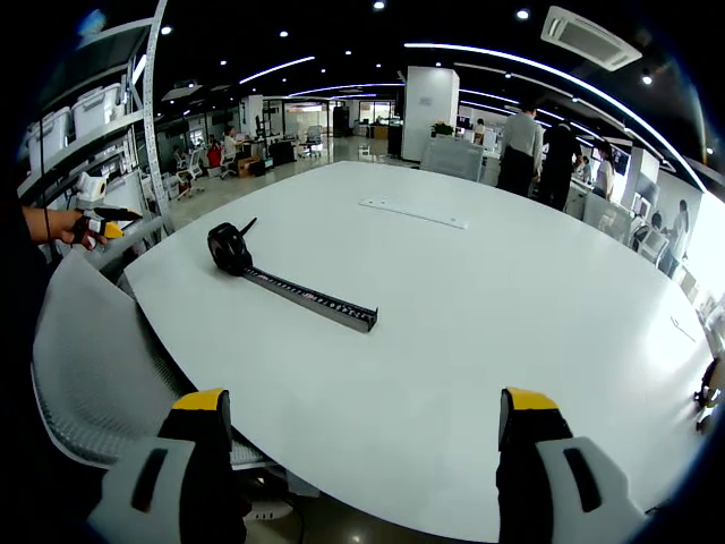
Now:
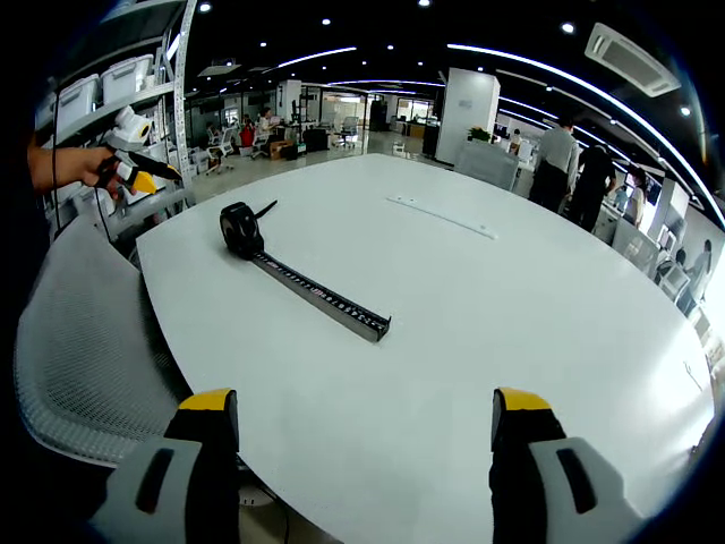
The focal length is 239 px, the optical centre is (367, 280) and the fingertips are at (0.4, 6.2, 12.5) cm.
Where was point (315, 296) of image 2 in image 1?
[307, 299]
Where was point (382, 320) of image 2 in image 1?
[370, 312]
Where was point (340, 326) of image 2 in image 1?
[332, 323]
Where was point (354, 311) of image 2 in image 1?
[344, 308]
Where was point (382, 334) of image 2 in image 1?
[372, 324]
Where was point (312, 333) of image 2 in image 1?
[308, 333]
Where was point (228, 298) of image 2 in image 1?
[225, 312]
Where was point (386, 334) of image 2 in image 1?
[376, 324]
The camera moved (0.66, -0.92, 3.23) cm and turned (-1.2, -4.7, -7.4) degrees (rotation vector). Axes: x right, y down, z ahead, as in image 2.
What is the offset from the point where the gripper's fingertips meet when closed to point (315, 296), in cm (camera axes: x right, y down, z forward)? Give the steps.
Same point in image 1: (307, 299)
Lens distortion: too large to triangulate
Depth ≈ 29.6 cm
Right of the camera ≈ -6.6 cm
Down from the camera ≈ 2.0 cm
Offset = (right, down, depth) - fingertips = (-6.6, 2.0, 29.6) - (0.4, 6.2, 12.5) = (-7.0, -4.2, 17.1) cm
Between the fingers? no
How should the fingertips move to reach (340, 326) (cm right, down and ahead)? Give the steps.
Same point in image 1: (332, 323)
Lens distortion: small
Without the rotation = (332, 323) rotated by (1.2, 4.7, 7.4) degrees = (347, 314)
Shift in y = 314 - 326 = -12 px
Pixels from centre = 314 - 280 = 34 px
Depth = (focal length · move down - pixels from centre · move ahead) / shift = (239 · (-0.92) - 34 · 3.23) / (-12) = (-219.88 - 109.82) / (-12) = -329.7 / (-12) = 27.5 cm
Right of the camera = (x - centre x) · depth / focal length = (340 - 367) · 27.5 / 239 = -3.1 cm
Down from the camera = (y - centre y) · depth / focal length = (326 - 280) · 27.5 / 239 = 5.3 cm
Offset = (right, down, depth) - fingertips = (-3.1, 5.3, 27.5) - (0.4, 6.2, 12.5) = (-3.5, -0.9, 15.0) cm
Between the fingers? no
